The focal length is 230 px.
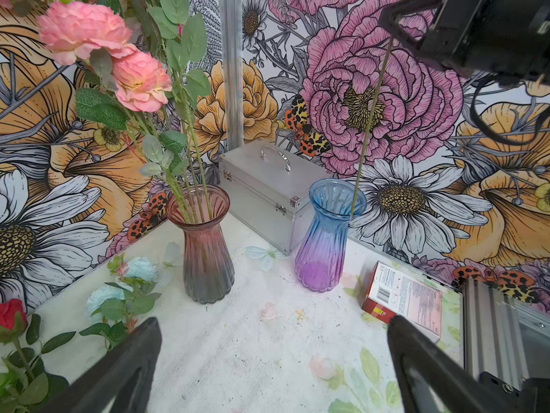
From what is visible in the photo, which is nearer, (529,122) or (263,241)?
(529,122)

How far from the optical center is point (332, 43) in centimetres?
49.6

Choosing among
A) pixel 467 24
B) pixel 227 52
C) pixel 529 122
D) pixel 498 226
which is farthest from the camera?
pixel 227 52

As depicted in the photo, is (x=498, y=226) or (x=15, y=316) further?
(x=498, y=226)

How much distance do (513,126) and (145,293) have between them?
73.9cm

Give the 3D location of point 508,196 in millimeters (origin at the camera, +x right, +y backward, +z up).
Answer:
(470, -459, 18)

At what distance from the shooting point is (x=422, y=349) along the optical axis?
0.258 ft

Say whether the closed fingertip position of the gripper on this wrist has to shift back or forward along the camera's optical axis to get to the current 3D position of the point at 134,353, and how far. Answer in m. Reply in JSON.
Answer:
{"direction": "back", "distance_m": 0.019}

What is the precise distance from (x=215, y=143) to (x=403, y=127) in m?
0.52

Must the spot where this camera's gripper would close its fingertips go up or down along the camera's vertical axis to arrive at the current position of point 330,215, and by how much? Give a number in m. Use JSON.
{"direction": "up", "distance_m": 0.034}

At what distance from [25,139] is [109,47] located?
0.28 meters

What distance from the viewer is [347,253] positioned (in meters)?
0.61

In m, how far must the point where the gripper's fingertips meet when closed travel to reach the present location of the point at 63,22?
0.29

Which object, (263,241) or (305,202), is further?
(263,241)

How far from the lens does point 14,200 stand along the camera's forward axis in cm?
38.1

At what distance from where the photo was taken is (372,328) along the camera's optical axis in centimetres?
46.9

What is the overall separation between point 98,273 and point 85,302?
0.07 m

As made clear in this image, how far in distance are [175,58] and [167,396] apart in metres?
0.47

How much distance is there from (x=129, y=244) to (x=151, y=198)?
0.403ft

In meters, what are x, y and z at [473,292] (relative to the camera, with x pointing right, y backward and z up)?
(0.474, -0.551, -0.190)

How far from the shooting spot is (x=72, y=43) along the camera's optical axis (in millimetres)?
204

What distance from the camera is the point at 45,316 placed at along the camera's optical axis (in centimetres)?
44.5

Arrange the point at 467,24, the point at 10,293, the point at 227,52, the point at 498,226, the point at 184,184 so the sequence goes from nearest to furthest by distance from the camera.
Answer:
the point at 467,24
the point at 184,184
the point at 10,293
the point at 498,226
the point at 227,52

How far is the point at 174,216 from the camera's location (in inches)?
14.01

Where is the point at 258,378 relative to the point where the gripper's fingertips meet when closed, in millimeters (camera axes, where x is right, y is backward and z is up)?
(-28, -300, -223)

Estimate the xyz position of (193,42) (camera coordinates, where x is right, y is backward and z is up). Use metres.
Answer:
(-0.109, -0.305, 0.205)

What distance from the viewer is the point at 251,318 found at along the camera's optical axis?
46.8 centimetres
